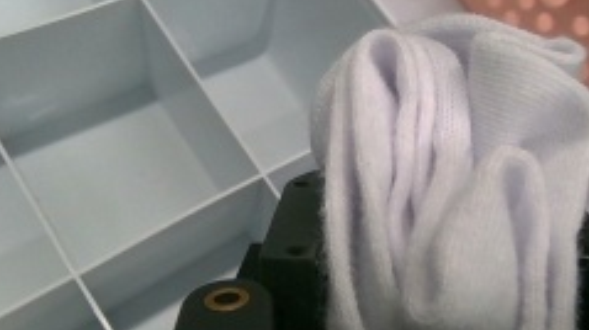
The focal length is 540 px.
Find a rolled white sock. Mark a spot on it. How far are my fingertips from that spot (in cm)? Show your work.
Where the fingertips would meet: pixel (412, 215), depth ≈ 11.2 cm
Rolled white sock: pixel (459, 232), depth ≈ 6.9 cm
Forward = object depth - fingertip depth = 6.9 - 11.2 = -4.3 cm
Right of the fingertips ≈ 0.2 cm
Down from the fingertips ≈ 0.1 cm
Distance = sqrt(forward^2 + right^2 + down^2) = sqrt((-4.3)^2 + 0.2^2 + 0.1^2) = 4.3 cm
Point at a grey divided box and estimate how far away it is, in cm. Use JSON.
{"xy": [25, 94], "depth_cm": 18.8}
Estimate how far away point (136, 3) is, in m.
0.183
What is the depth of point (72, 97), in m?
0.204
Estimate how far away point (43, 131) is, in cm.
20.8
